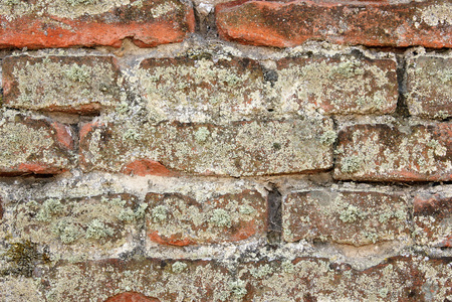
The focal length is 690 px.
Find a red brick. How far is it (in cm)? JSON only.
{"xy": [211, 146], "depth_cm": 60.8}
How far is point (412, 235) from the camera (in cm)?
60.7
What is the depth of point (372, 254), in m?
0.612
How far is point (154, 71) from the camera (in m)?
0.615
